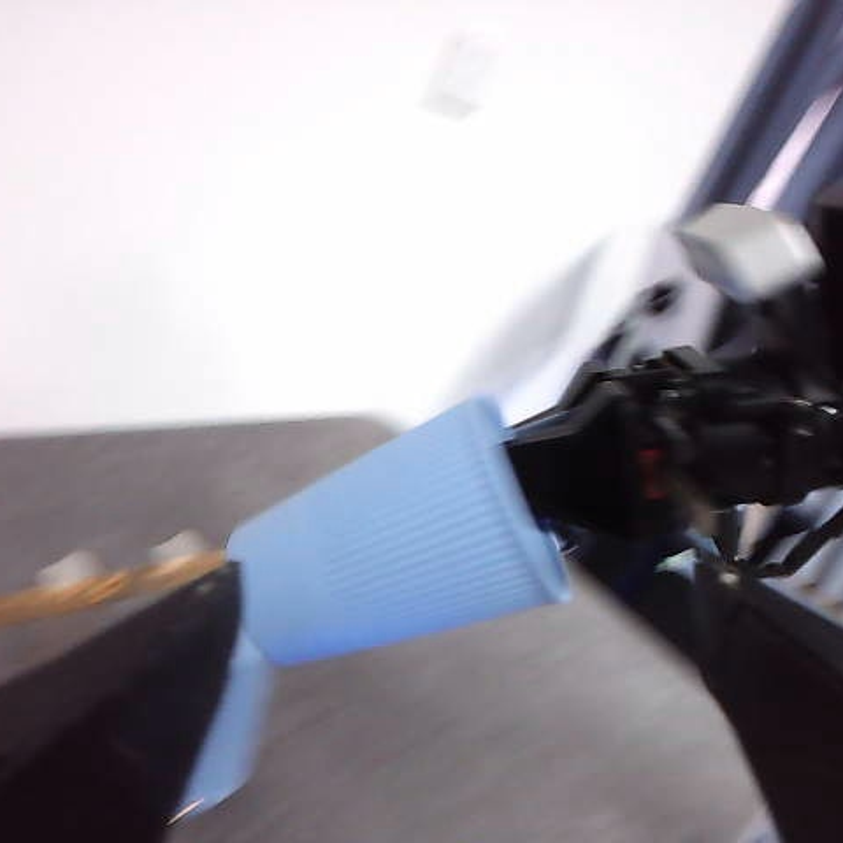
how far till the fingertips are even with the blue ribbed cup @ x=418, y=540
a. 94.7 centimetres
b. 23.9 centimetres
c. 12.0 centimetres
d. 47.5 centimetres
c. 12.0 centimetres

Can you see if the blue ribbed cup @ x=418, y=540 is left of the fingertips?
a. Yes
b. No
a. Yes

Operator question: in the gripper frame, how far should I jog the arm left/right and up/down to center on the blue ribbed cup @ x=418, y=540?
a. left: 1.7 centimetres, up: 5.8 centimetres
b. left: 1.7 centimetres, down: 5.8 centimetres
b. left: 1.7 centimetres, down: 5.8 centimetres

